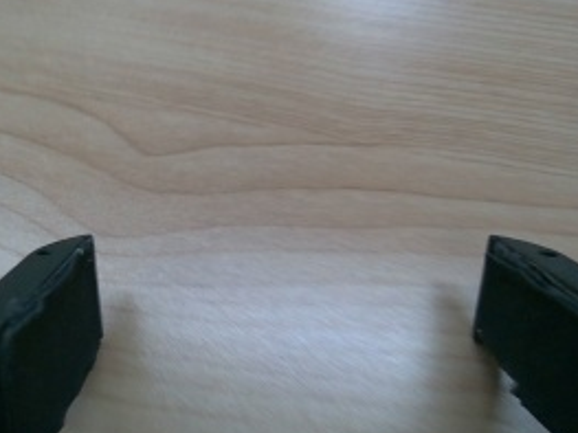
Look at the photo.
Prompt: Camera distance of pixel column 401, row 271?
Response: approximately 11.3 centimeters

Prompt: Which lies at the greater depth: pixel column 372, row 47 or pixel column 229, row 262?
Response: pixel column 372, row 47

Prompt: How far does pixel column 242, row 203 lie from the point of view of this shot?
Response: approximately 11.8 centimeters

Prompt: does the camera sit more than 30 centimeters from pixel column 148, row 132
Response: no

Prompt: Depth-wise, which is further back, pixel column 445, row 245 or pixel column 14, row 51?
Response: pixel column 14, row 51

